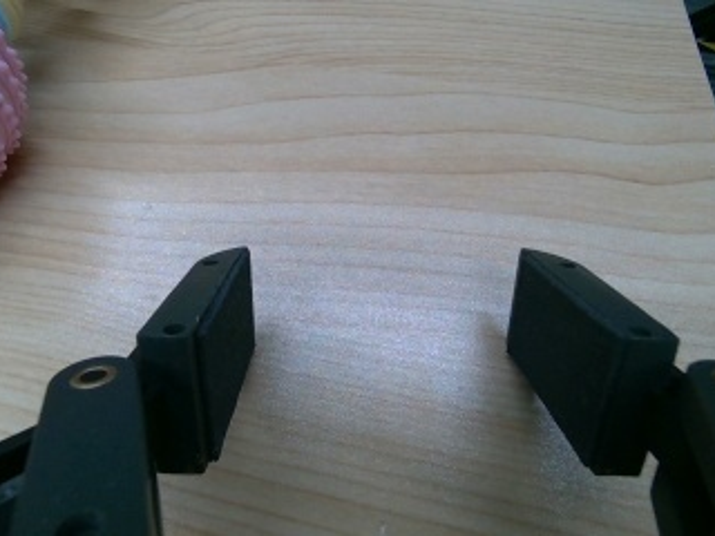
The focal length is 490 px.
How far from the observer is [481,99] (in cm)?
14.3

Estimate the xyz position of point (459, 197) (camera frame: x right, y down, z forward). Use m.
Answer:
(0.026, -0.018, 0.125)

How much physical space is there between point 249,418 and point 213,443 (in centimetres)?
3.0

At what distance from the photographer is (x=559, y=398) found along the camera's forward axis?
7.7 cm

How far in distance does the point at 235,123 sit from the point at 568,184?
0.302ft

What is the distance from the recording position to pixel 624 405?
0.07 metres

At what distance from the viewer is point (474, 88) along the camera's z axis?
0.477ft

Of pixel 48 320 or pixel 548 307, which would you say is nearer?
pixel 548 307

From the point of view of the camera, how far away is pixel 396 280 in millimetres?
113

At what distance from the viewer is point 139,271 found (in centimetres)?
11.3

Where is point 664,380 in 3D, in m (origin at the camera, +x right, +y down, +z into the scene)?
(0.040, 0.015, 0.064)

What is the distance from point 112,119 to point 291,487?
0.11 m

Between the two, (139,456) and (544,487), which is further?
(544,487)

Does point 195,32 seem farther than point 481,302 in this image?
Yes

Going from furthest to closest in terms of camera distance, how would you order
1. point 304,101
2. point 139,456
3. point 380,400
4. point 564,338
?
point 304,101 → point 380,400 → point 564,338 → point 139,456

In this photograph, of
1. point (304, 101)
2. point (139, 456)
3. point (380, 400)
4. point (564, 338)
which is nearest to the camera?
point (139, 456)

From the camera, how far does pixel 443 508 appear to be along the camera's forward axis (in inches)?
3.56

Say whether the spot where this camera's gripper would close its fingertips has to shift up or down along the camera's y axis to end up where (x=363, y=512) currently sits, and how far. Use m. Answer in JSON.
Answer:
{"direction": "down", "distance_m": 0.039}

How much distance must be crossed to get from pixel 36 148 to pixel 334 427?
0.11m

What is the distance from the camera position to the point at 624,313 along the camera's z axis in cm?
6.9

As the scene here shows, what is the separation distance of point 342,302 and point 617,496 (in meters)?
0.07

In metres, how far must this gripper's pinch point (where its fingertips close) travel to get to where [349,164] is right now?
0.04

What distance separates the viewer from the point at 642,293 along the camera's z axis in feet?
0.37

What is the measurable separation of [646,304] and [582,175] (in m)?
0.04

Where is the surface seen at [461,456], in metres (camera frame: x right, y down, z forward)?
(0.020, 0.037, 0.095)

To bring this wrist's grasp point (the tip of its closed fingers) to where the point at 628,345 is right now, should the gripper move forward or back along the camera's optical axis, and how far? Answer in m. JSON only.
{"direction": "back", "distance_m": 0.050}

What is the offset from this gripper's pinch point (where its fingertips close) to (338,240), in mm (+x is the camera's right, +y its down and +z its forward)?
(-10, -13, 6)
